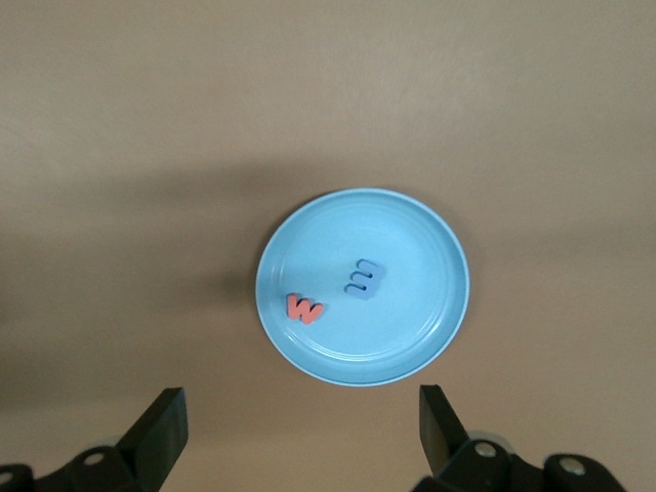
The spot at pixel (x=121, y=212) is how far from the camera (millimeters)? Its depth is about 368 mm.
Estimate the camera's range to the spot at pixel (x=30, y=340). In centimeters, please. Depth: 40.6 cm.
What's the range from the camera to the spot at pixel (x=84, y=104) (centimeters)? I'd estimate 34.1 cm.
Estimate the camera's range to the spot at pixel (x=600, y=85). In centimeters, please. Roughly 33.9 cm from the viewpoint.
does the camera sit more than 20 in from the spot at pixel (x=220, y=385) no
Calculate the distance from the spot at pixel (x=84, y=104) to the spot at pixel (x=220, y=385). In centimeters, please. They're about 30.0 cm apart.
